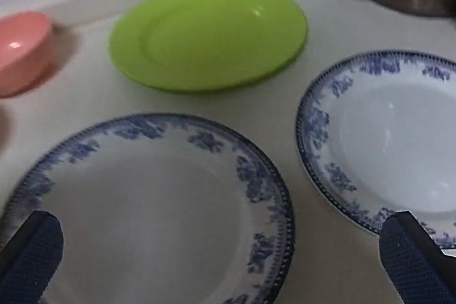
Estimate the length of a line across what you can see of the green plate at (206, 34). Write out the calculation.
Physical size ≈ 21.4 cm
Opposite edges: (109, 45), (306, 27)
Size in the image = sqrt((306 - 109)^2 + (45 - 27)^2) = 198 px
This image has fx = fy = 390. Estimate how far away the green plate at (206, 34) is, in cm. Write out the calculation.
Depth = focal length * physical size / size in the image = 390 * 21.4 / 198 = 42.2 cm
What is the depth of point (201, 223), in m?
0.264
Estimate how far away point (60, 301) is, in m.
0.219
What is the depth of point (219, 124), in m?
0.319
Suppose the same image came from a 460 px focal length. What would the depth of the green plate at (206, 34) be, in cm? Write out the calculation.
Depth = focal length * physical size / size in the image = 460 * 21.4 / 198 = 49.7 cm
